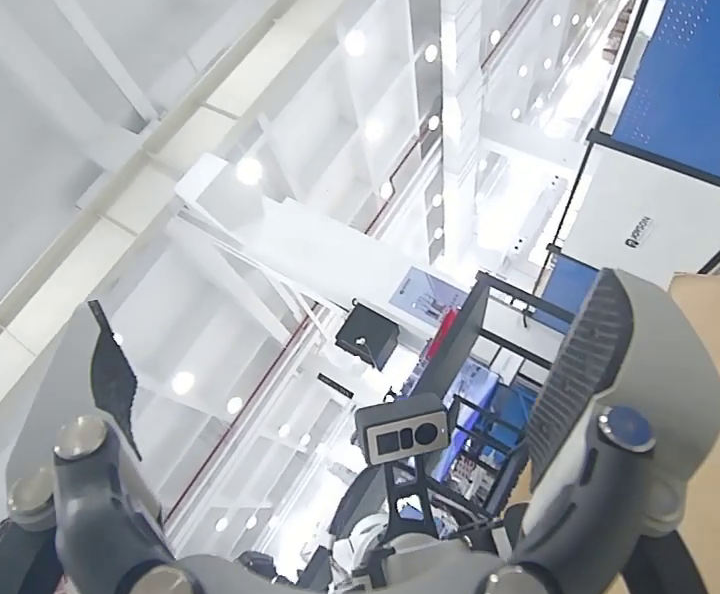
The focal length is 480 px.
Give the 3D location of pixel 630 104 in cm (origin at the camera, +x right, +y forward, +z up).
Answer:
(143.3, 244.6, 99.1)

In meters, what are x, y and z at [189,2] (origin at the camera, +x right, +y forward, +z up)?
(-1.757, 4.680, 2.954)

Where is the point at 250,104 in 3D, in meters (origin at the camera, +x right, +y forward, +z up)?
(-1.039, 4.429, 1.747)

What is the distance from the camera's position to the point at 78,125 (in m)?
4.459

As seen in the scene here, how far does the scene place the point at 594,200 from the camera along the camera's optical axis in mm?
3028

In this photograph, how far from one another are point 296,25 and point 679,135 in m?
3.694

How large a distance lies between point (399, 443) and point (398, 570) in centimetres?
8.4

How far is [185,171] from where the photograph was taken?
435.4cm

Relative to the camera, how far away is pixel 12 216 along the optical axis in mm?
4566

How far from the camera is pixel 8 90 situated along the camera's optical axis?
4.039 meters

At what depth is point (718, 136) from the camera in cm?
232.3

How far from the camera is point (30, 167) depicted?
176.70 inches

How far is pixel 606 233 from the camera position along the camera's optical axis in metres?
3.197

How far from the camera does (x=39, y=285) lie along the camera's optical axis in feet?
14.190
